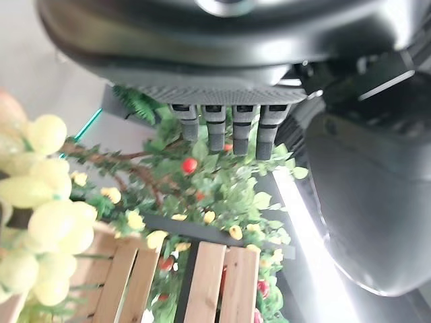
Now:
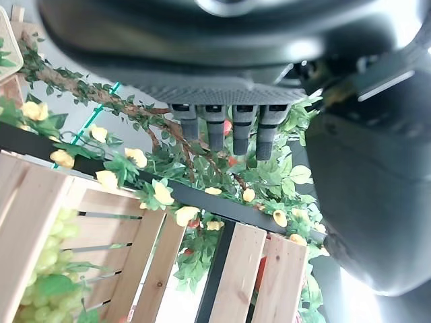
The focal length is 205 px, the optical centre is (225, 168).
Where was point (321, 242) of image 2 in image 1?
[274, 249]
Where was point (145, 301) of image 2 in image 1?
out of view
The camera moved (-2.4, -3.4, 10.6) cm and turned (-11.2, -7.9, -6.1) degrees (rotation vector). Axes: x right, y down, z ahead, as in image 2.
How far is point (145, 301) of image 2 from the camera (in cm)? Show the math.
Same point in image 1: out of view, so can't triangulate
Depth ≈ 49.6 cm
